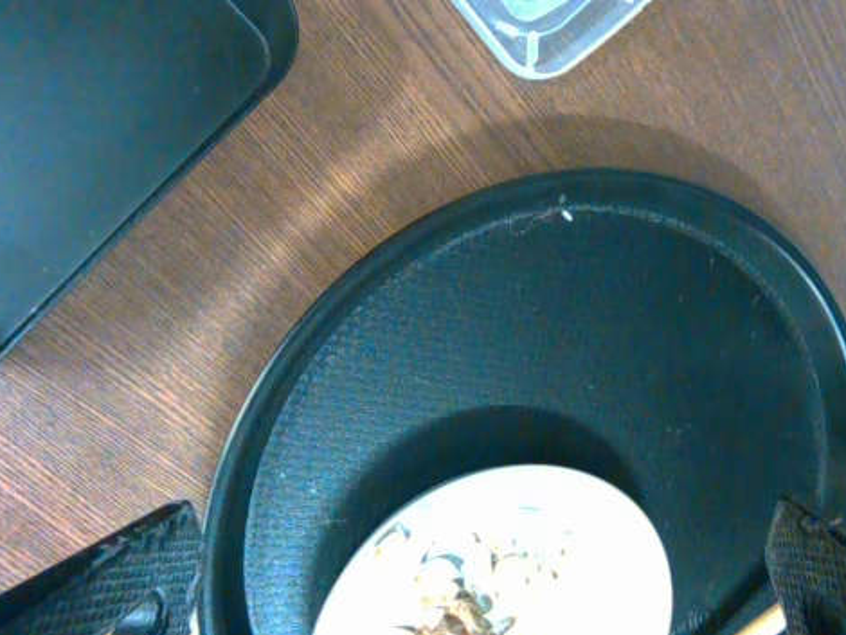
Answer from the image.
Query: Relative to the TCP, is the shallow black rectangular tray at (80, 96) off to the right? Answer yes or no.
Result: no
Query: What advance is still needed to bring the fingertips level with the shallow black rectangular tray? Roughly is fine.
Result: about 6 inches
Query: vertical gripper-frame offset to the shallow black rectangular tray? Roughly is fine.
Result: up by 2 inches
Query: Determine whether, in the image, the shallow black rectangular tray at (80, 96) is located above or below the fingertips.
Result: above
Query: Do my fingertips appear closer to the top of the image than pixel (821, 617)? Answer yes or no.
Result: yes
